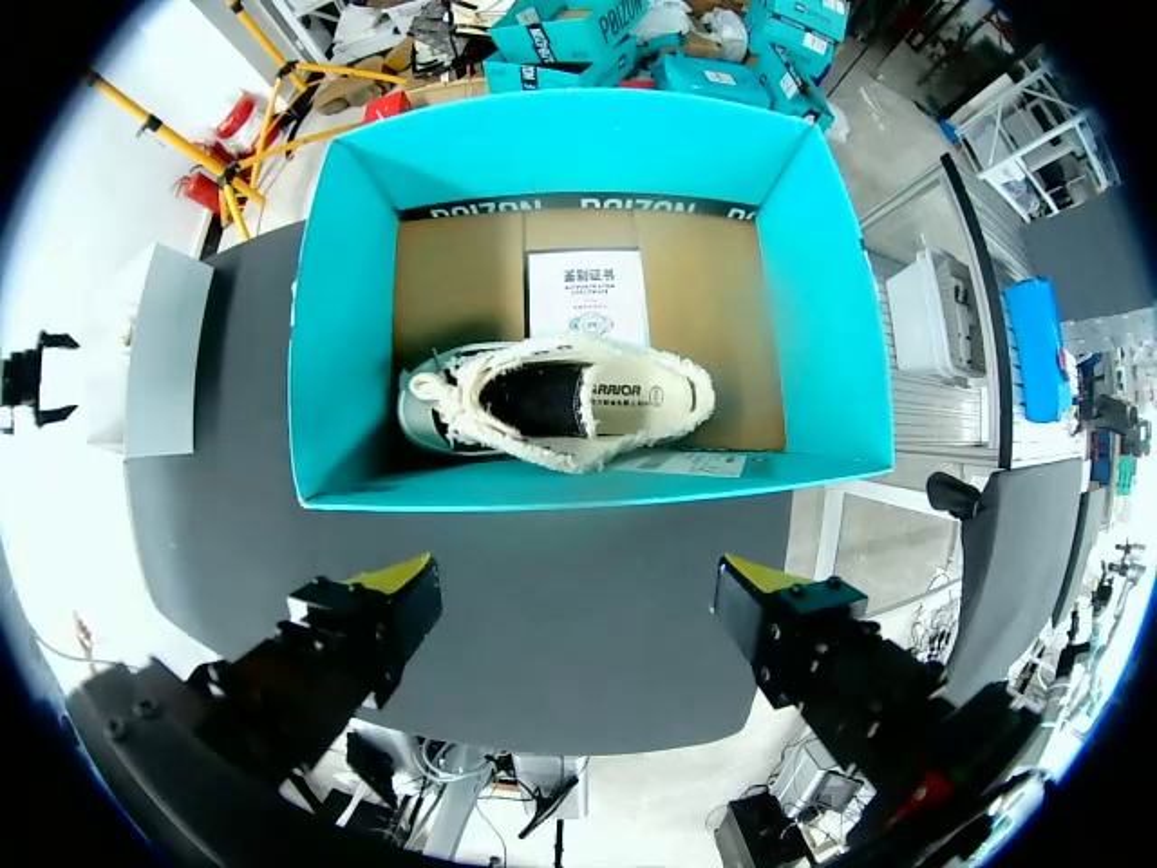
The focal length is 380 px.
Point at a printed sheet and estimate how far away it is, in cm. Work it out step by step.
Location: (586, 293)
Edges: (528, 297), (644, 297)
Span in pixels = 644 - 528 = 116 px
True span ≈ 11.0 cm
Distance from the camera = focal length * true span / span in pixels = 380 * 11.0 / 116 = 36.0 cm
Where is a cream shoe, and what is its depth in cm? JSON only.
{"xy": [559, 402], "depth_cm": 26.6}
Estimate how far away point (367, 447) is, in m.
0.288
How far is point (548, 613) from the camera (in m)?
0.352
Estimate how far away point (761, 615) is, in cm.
8.1
